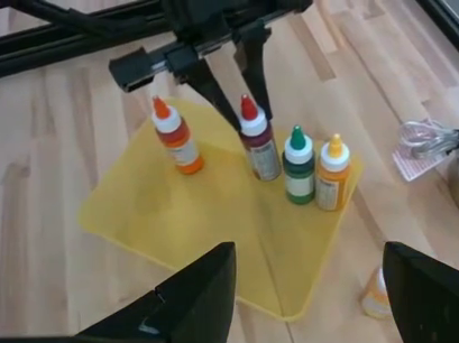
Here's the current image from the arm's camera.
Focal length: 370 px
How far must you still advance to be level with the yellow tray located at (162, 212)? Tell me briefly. 31.2 cm forward.
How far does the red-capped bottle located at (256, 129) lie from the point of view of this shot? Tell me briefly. That's 34.3 cm.
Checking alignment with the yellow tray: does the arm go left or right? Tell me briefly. My answer: left.
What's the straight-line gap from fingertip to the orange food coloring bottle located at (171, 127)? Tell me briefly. Around 32.2 cm, I'd say.
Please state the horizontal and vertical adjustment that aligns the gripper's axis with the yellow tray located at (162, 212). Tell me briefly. The gripper should go 15.7 cm left and 11.4 cm down.
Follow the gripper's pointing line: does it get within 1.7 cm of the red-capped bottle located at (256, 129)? No
